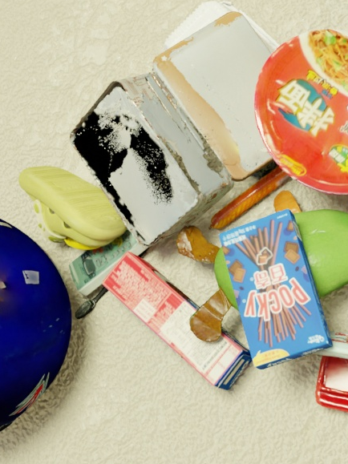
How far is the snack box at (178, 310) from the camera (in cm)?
90.6
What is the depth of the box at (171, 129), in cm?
88.3
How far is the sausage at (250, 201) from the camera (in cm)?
93.2
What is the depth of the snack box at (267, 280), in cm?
79.4
